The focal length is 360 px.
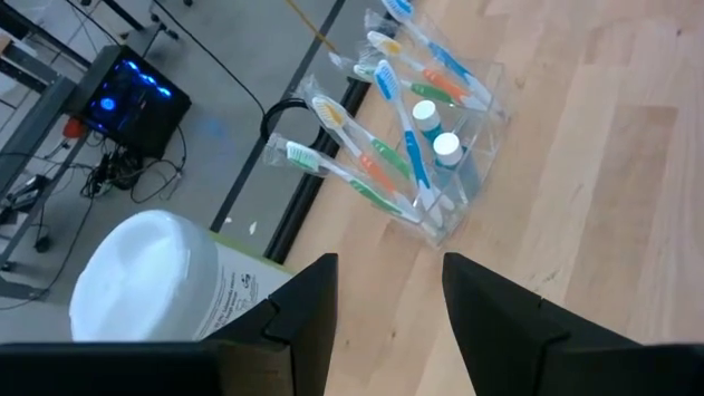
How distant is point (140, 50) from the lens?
269.0 centimetres

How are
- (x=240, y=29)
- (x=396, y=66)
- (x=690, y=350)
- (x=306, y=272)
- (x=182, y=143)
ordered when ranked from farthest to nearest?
(x=240, y=29)
(x=182, y=143)
(x=396, y=66)
(x=306, y=272)
(x=690, y=350)

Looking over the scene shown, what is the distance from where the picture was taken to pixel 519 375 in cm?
6.5

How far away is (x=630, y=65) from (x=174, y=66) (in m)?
2.851

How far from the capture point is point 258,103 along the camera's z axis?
200.5cm

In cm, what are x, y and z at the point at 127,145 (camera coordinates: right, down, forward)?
(-130.8, -30.5, 210.7)

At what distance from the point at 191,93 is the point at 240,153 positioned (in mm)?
808

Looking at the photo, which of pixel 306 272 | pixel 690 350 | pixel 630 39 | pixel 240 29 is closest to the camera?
pixel 690 350

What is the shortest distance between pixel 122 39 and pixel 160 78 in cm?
108.7

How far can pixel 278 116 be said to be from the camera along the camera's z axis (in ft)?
5.121

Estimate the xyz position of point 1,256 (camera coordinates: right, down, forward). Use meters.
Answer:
(-2.094, 0.347, 2.156)

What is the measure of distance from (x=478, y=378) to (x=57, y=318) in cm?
258.1

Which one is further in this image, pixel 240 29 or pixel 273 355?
pixel 240 29

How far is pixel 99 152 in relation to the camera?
227.7 centimetres

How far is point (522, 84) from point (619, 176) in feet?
0.492

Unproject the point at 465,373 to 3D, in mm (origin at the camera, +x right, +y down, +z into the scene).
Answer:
(101, 156, 316)

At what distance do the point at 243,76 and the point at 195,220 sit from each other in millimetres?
931

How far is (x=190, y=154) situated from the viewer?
81.63 inches

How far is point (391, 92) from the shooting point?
293 millimetres

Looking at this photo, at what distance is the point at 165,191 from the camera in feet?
6.648

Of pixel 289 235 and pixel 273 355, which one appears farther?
pixel 289 235

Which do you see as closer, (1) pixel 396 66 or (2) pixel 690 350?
(2) pixel 690 350

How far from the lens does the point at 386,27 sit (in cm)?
30.7
